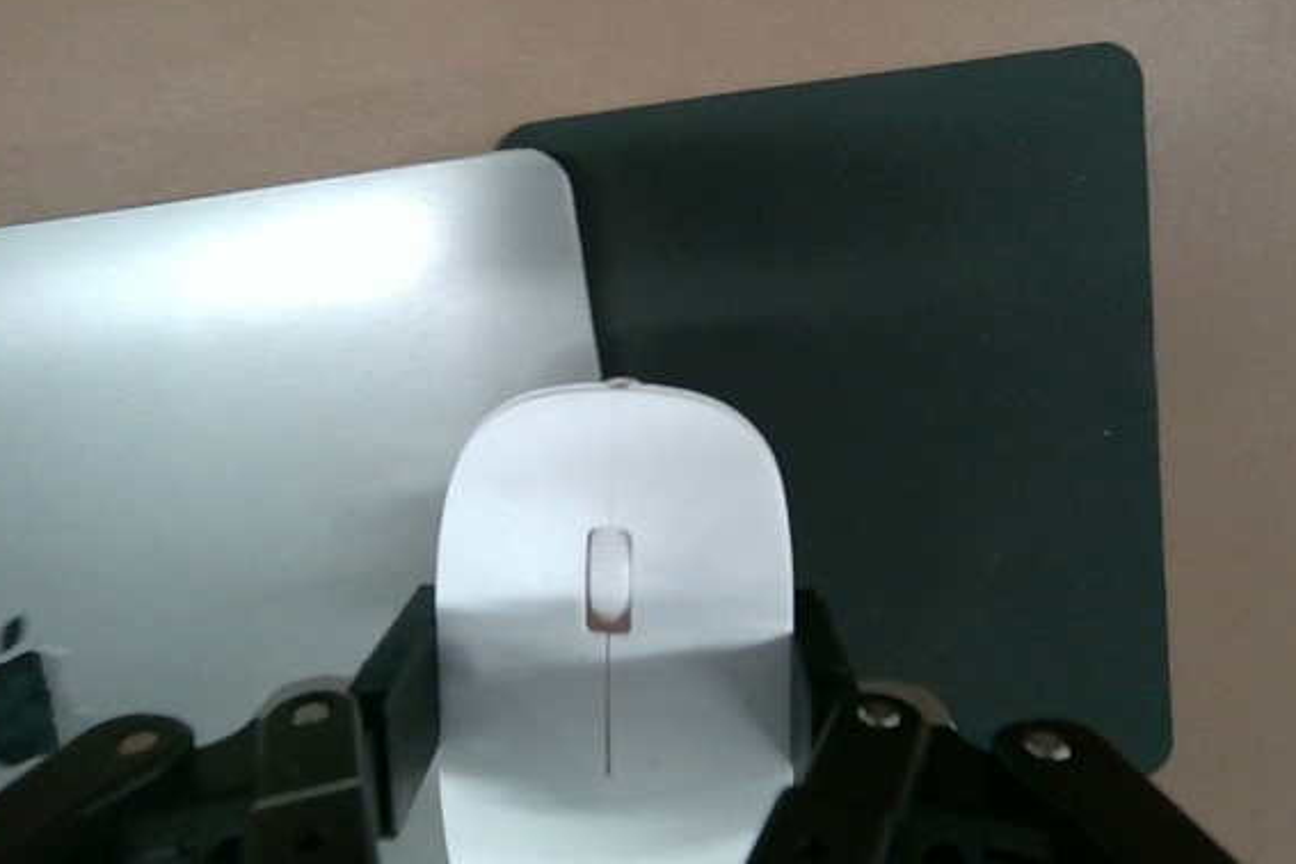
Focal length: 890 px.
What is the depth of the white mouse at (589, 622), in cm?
13.5
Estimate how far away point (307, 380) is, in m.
0.203
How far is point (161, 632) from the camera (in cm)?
20.9
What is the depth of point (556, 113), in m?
0.210
